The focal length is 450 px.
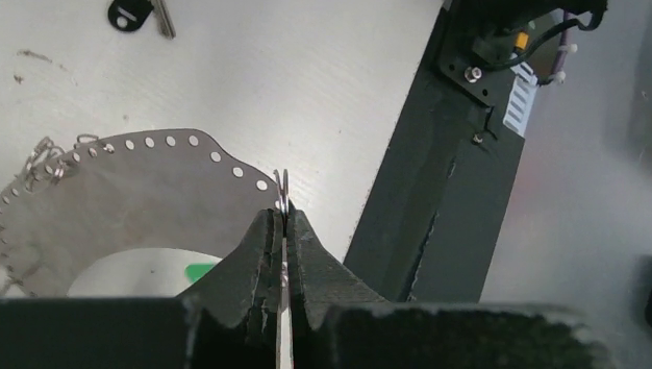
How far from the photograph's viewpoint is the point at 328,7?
1.109 ft

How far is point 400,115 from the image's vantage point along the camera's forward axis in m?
0.361

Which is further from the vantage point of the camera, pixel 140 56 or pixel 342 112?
pixel 342 112

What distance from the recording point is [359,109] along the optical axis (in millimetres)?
343

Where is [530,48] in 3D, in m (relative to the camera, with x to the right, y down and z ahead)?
(0.188, -0.126, 0.426)

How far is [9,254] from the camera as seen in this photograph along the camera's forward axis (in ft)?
0.739

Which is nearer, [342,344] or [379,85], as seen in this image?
[342,344]

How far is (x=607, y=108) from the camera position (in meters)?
0.490

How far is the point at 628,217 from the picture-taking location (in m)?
0.487

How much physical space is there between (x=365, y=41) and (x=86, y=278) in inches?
10.04

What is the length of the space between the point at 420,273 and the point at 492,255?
0.077m

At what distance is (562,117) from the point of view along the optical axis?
1.492 feet

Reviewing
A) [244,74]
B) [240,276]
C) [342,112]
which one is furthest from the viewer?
[342,112]

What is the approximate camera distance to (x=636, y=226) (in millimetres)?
491

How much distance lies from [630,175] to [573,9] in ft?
0.761

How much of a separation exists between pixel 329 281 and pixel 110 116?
22.3cm

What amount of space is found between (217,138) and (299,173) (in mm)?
62

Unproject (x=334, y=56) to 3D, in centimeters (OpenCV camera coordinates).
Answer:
(0.6, -9.6, 33.7)

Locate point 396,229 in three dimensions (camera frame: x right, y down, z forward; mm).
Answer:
(52, 34, 350)

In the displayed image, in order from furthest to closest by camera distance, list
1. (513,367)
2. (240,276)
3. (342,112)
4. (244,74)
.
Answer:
(342,112) → (244,74) → (240,276) → (513,367)

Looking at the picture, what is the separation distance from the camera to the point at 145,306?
3.3 centimetres

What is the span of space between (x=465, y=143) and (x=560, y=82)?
0.145 m
